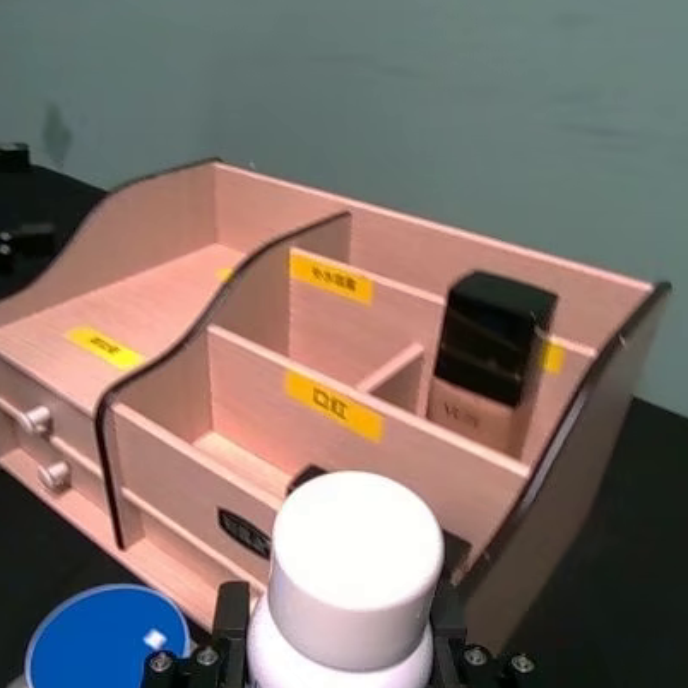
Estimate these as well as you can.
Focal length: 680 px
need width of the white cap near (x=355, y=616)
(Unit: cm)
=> That'd be about 3.2 cm.
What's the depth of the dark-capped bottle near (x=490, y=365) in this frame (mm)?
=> 259 mm.
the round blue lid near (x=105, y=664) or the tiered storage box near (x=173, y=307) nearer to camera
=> the round blue lid
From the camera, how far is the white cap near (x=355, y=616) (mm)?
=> 122 mm from the camera.
